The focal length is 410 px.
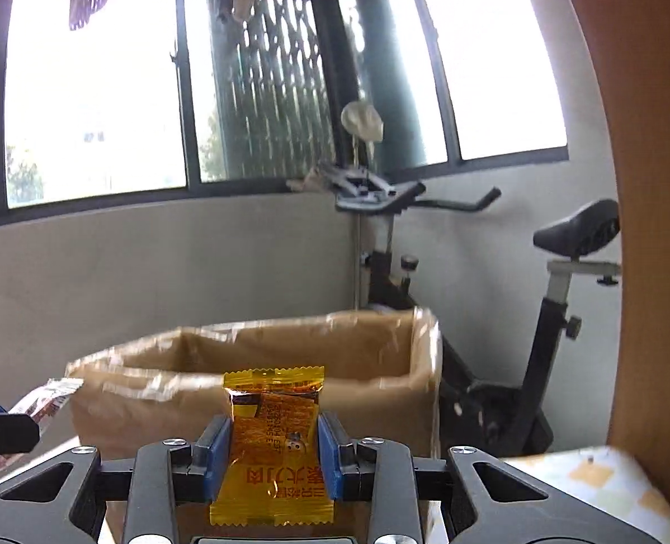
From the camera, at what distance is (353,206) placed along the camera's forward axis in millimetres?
1080

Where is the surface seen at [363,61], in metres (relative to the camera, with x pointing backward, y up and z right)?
(-1.832, 1.014, 0.166)

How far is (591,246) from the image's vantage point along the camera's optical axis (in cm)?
78.0

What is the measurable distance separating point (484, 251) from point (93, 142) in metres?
1.374

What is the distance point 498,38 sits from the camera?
4.134 ft

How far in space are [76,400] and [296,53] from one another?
199.6cm

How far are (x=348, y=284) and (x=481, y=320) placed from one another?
585mm

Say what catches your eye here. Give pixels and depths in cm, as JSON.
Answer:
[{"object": "orange snack packet", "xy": [274, 455], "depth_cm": 12.0}]

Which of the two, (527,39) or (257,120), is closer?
(527,39)

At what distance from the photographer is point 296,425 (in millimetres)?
124

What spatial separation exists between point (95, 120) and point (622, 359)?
1605 millimetres

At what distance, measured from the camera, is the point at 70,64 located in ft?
3.843

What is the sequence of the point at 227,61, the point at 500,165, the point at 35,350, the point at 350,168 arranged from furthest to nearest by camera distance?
the point at 227,61
the point at 350,168
the point at 500,165
the point at 35,350

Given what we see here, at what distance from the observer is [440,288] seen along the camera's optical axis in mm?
1477

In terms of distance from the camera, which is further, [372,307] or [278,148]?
[278,148]

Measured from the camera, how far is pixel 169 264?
1.255 metres

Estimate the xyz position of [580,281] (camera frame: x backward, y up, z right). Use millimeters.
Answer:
(-1037, -4, 699)

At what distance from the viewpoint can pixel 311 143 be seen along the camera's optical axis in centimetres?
189.1
